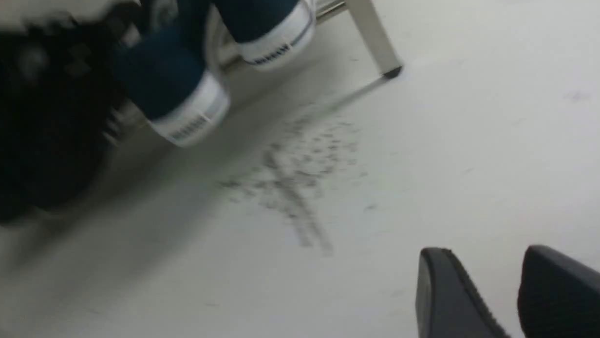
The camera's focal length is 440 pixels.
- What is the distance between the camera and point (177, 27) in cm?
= 35
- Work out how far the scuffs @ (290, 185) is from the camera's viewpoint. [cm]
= 39
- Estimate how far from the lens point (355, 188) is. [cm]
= 34
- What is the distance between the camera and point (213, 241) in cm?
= 40
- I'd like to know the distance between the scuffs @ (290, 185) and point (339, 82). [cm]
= 13
